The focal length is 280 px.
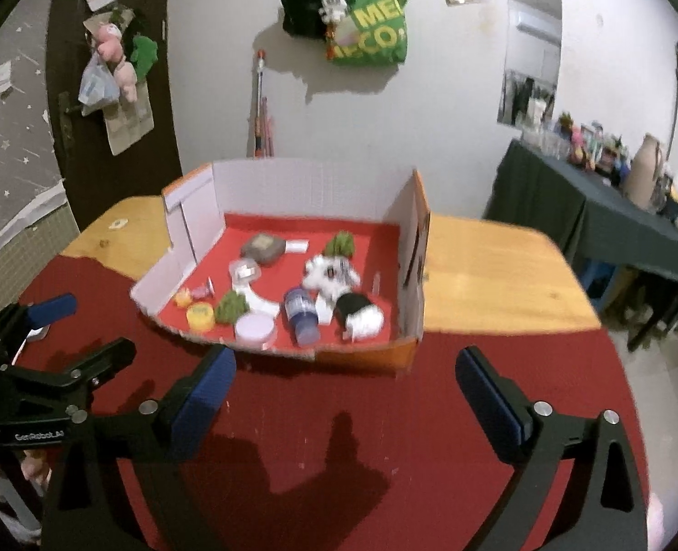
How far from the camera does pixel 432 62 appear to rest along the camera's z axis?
796 mm

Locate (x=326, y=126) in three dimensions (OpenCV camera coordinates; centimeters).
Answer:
(-5.7, -64.6, 109.2)

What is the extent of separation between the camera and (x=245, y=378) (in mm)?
209

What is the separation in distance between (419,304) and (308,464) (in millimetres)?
142

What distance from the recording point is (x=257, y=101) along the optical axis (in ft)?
3.402

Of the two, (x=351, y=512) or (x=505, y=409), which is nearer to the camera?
(x=505, y=409)

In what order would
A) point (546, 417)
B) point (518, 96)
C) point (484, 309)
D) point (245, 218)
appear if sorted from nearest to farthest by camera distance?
point (546, 417), point (484, 309), point (245, 218), point (518, 96)

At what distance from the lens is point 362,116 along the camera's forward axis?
102.8 cm

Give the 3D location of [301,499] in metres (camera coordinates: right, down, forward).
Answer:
(-0.026, 0.146, 0.138)

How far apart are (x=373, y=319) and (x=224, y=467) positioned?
165mm

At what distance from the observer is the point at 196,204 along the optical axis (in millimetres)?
302

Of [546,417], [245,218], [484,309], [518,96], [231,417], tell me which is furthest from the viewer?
[518,96]

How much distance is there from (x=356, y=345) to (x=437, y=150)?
106.6 centimetres

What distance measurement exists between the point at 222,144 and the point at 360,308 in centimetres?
131.7

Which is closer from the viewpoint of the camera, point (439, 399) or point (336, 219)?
point (439, 399)

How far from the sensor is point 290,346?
9.10 inches

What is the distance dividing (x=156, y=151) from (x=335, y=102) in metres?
0.860

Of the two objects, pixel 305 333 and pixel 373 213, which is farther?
pixel 373 213

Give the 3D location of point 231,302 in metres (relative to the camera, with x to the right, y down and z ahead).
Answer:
(-0.099, 0.025, 0.243)

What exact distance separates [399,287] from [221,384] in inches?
8.75

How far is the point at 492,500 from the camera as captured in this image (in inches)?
5.13

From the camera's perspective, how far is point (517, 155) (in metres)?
0.869

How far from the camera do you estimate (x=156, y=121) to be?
94.0 cm
